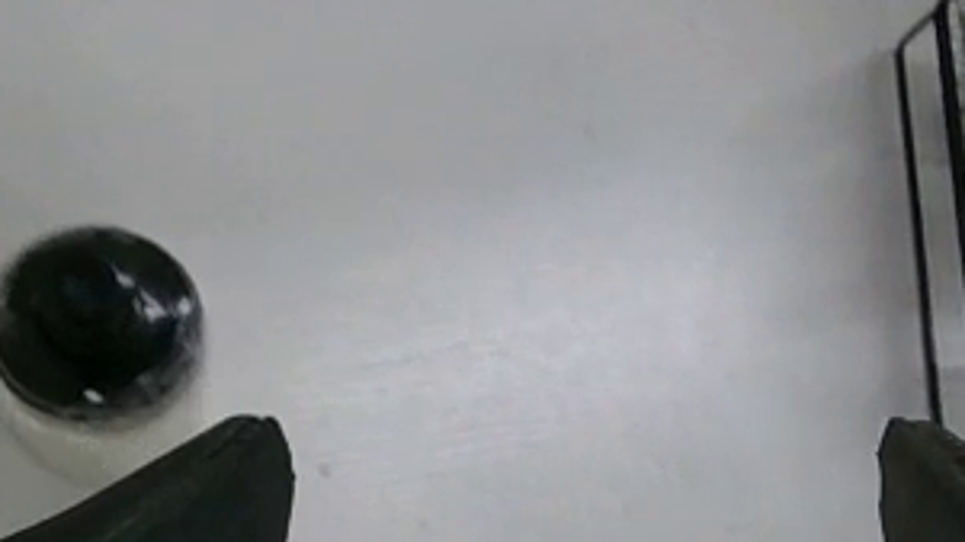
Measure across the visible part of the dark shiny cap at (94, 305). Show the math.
True size ~ 5.3 cm
Edge pixels: (94, 229), (94, 421)
Size in the image = 421 - 229 = 192 px
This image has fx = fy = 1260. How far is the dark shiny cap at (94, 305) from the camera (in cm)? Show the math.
Depth = focal length * true size / size in the image = 1260 * 5.3 / 192 = 34.8 cm
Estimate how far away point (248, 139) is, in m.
0.493
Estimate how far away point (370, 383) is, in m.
0.482
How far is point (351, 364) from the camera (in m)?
0.482
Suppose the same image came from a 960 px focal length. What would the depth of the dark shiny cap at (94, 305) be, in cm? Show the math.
Depth = focal length * true size / size in the image = 960 * 5.3 / 192 = 26.5 cm
